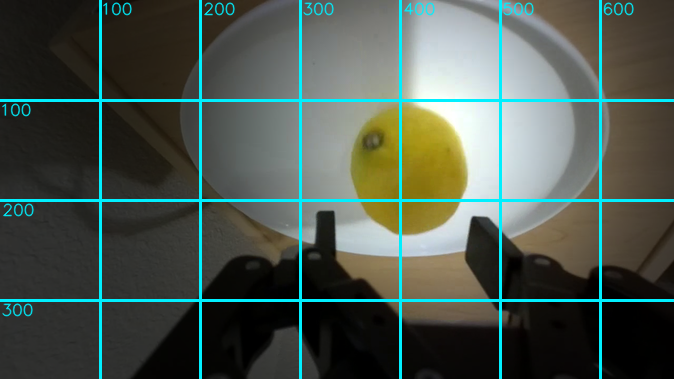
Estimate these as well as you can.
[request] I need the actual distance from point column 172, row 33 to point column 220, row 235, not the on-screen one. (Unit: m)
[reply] Just about 0.346 m.
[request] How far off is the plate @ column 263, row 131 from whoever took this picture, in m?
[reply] Somewhere near 0.259 m.
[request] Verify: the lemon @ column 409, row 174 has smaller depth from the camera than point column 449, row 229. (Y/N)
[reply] Y
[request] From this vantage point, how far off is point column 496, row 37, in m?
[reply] Point column 496, row 37 sits about 0.172 m away.
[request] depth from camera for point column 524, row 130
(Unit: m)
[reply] Roughly 0.212 m from the viewpoint.
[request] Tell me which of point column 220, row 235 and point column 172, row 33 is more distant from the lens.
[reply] Looks like point column 220, row 235.
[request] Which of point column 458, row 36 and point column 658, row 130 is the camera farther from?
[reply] The more distant is point column 658, row 130.
